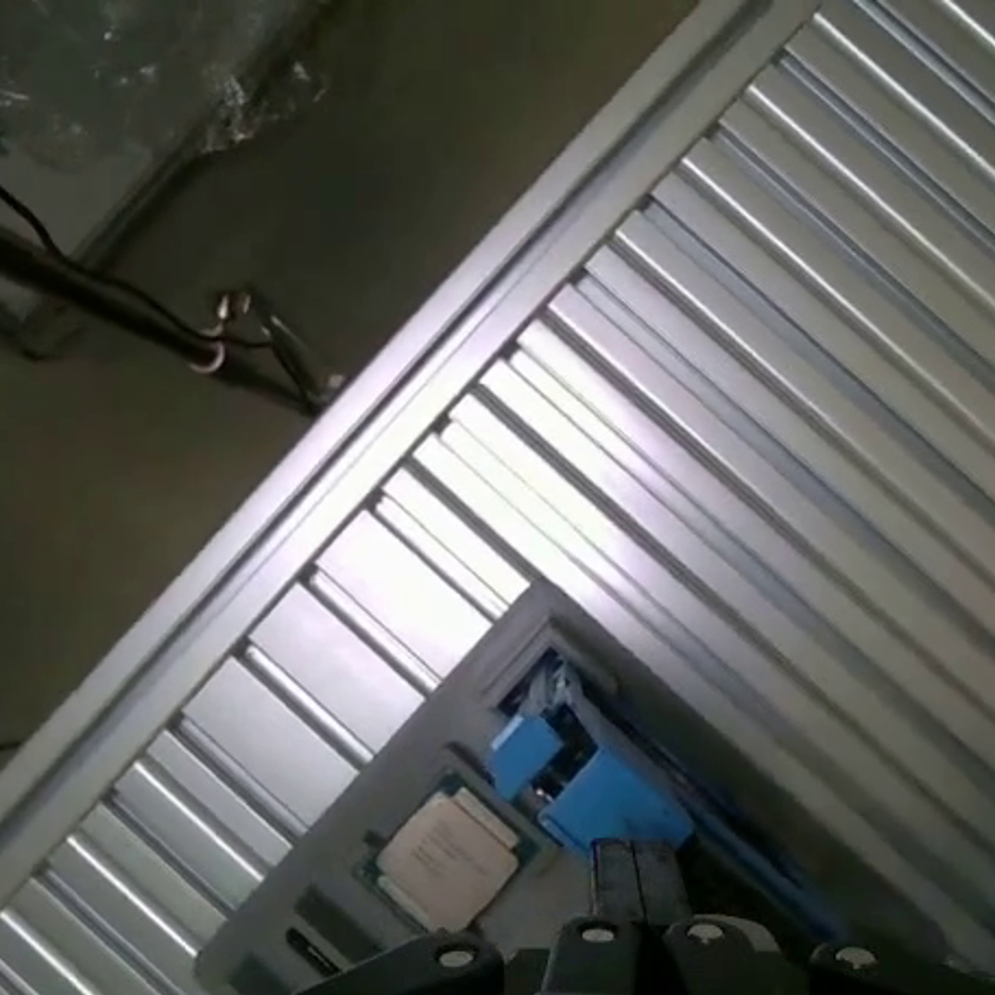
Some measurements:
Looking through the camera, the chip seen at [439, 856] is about 31.2 centimeters away.
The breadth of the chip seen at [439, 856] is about 4.7 centimeters.
